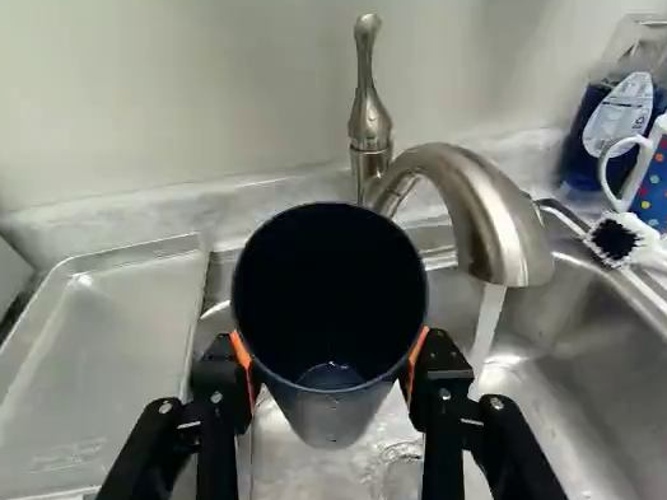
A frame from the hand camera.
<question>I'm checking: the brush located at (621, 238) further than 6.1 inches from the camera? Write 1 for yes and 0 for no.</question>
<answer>1</answer>
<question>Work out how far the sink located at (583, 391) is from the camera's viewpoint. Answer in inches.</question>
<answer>Close to 16.7 inches.</answer>
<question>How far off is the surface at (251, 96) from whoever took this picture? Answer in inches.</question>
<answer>It's 15.2 inches away.</answer>
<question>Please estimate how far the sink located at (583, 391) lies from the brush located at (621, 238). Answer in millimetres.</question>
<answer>Just about 222 millimetres.</answer>
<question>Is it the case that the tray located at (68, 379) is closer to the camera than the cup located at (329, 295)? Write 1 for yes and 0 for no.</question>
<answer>0</answer>
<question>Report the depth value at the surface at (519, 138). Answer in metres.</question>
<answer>Depth: 0.467 metres.</answer>
